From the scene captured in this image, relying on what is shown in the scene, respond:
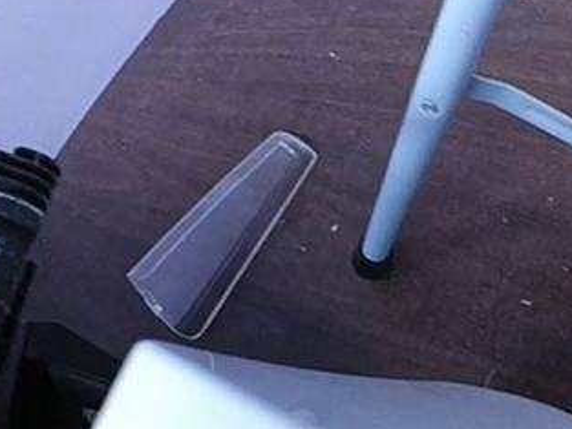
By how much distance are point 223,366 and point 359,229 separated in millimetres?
256

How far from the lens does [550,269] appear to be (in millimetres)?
263

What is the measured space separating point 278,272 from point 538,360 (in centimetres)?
15.7

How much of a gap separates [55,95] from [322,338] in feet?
1.44

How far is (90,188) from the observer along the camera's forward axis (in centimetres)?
52.2

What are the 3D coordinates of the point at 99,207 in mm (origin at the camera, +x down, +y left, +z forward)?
(-8, 153, 497)

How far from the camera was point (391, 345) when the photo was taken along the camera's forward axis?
11.33 inches

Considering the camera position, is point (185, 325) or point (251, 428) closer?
point (251, 428)

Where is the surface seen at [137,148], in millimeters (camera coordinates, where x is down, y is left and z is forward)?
(-56, 124, 511)

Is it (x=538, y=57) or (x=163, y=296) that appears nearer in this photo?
(x=538, y=57)

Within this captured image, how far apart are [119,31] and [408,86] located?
0.39 meters

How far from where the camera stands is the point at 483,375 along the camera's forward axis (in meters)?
0.25

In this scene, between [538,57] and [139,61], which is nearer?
[538,57]

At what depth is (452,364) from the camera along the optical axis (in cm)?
26.6

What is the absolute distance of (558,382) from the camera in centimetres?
23.4

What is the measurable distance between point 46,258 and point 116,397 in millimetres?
459

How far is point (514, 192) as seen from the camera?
0.969 feet

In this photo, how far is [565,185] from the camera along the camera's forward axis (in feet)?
0.93

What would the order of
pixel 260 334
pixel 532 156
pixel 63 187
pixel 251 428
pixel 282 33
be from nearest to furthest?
1. pixel 251 428
2. pixel 532 156
3. pixel 260 334
4. pixel 282 33
5. pixel 63 187

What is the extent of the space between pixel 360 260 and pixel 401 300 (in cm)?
2.9

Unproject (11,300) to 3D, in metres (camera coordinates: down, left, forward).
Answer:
(0.017, 0.060, 0.127)

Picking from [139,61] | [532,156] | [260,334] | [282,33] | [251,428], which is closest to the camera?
[251,428]

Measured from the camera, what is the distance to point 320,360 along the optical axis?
0.30 m
